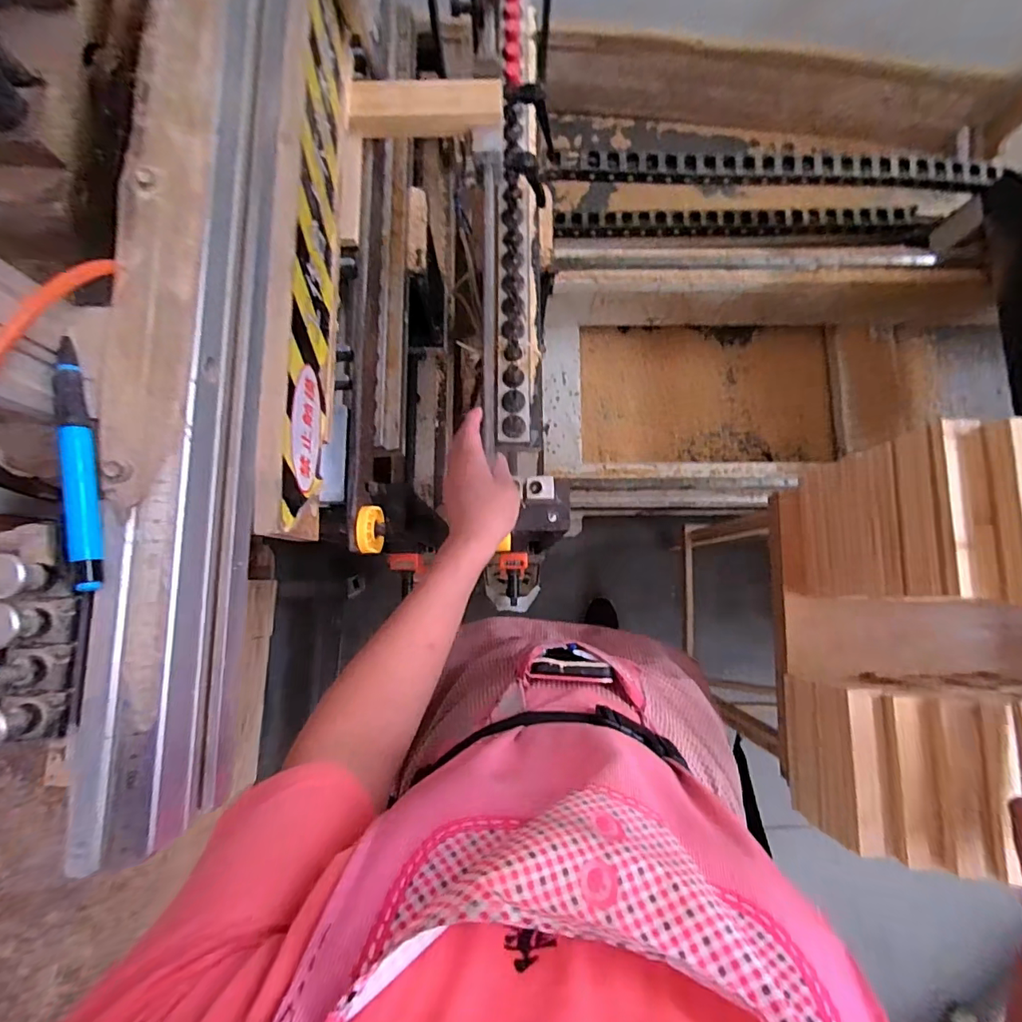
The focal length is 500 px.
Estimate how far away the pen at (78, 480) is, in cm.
24.3
